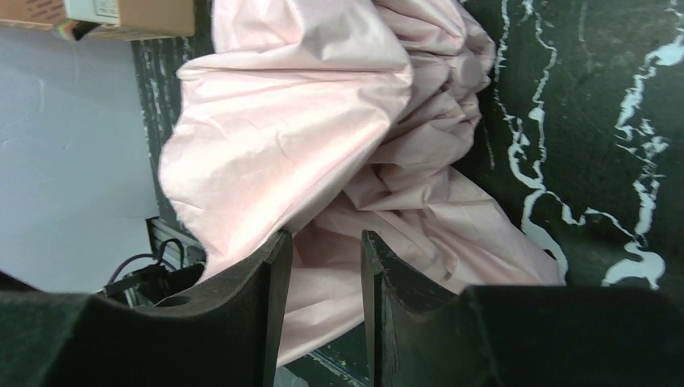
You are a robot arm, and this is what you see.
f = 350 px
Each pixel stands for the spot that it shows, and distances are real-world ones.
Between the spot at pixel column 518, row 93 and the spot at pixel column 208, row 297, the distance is 7.6 inches.
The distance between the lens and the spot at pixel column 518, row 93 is 7.7 inches.
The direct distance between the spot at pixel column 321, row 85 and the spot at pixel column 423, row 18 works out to 2.5 inches.
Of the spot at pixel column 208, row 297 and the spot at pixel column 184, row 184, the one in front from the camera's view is the spot at pixel column 208, row 297.
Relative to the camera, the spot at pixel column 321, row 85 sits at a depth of 6.1 inches.
